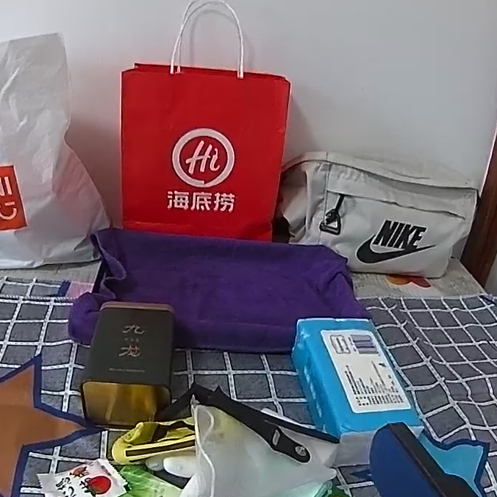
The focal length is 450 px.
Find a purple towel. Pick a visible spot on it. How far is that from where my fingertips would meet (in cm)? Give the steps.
Where the fingertips would meet: pixel (182, 414), depth ≈ 13.1 cm
Purple towel: pixel (228, 294), depth ≈ 60.2 cm
Ahead = object depth - fingertip depth = 60.2 - 13.1 = 47.1 cm
Right of the fingertips ≈ 6.0 cm
Down from the fingertips ≈ -3.8 cm
Total distance = √(ahead² + right² + down²) = √(47.1² + 6.0² + (-3.8)²) = 47.6 cm
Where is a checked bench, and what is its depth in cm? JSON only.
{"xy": [485, 375], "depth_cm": 48.6}
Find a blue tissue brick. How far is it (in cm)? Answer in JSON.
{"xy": [353, 375], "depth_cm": 40.6}
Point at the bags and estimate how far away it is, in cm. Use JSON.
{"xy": [202, 154], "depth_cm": 59.9}
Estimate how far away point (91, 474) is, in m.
0.344
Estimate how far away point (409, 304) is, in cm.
61.9
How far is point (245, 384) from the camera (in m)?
0.472
